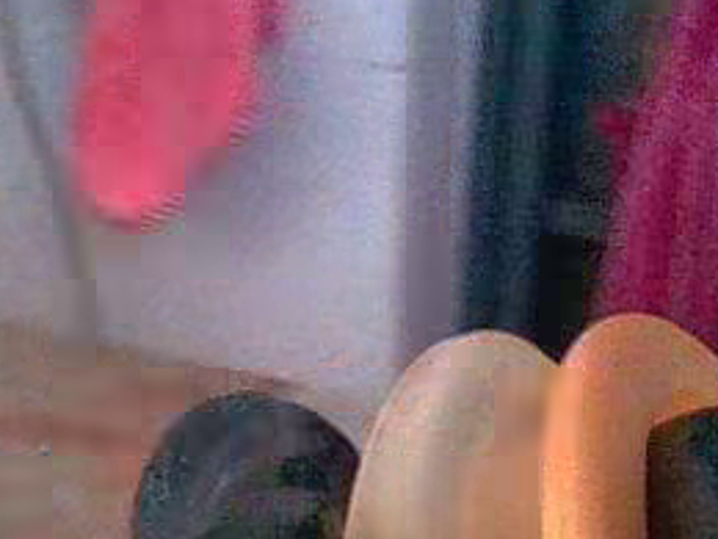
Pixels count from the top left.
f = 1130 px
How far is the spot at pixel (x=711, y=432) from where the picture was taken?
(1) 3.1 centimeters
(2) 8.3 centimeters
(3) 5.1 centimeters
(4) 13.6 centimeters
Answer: (2)
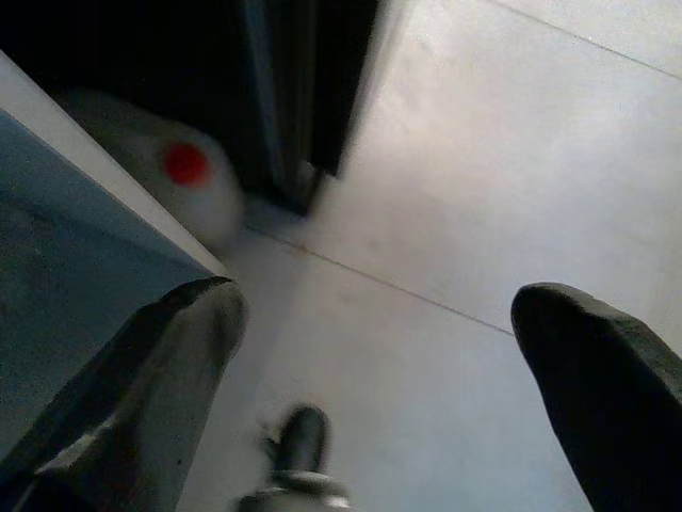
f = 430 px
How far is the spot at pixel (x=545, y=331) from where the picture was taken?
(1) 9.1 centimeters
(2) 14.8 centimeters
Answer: (1)
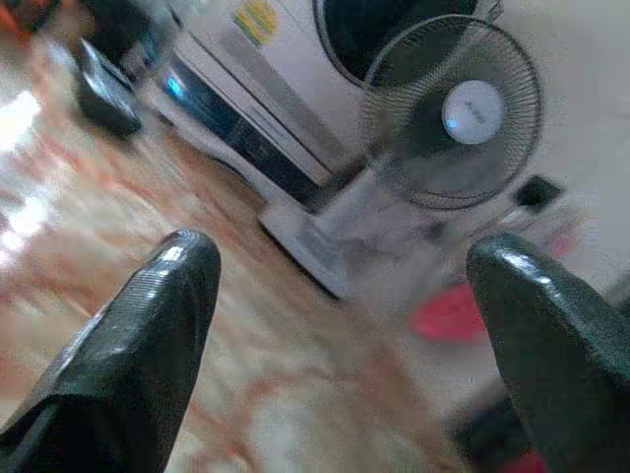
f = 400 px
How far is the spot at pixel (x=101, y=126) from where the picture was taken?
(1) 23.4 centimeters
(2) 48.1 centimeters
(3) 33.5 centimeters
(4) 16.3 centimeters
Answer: (2)
